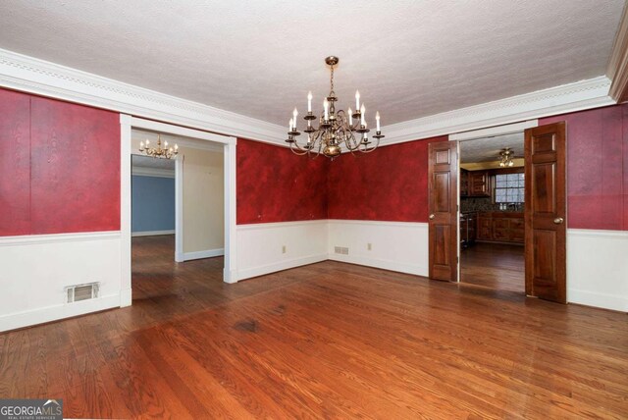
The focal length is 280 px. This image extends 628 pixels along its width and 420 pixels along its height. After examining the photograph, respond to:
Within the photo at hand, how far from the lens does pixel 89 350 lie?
2344 mm

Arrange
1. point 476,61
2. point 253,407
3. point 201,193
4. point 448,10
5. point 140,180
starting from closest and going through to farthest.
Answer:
point 253,407 < point 448,10 < point 476,61 < point 201,193 < point 140,180

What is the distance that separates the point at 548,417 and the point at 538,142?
3.33m

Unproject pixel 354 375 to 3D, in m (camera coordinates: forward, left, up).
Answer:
(2.01, -0.30, -1.21)

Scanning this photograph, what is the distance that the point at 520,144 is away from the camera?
6254mm

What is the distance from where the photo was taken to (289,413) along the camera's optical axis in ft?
5.41

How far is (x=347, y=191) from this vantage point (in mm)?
5859

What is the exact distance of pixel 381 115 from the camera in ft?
14.4

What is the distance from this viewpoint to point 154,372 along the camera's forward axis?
203 cm

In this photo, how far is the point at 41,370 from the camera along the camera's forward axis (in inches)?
80.7

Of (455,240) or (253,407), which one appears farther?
(455,240)

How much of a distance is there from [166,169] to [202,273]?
7.71 m

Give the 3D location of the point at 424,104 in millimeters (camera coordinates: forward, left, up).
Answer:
(3930, -1575, 1505)

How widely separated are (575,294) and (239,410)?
409 centimetres

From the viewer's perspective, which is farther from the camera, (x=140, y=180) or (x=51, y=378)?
(x=140, y=180)

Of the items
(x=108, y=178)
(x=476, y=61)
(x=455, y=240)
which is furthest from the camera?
(x=455, y=240)

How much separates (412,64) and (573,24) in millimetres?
1223

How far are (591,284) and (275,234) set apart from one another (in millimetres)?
4459

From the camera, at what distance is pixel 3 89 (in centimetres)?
268

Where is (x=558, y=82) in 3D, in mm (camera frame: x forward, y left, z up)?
(3258, -2896, 1503)

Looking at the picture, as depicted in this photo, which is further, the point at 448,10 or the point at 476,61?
the point at 476,61

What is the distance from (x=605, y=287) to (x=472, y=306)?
1.55m

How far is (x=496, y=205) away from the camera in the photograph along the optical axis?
9.11 m
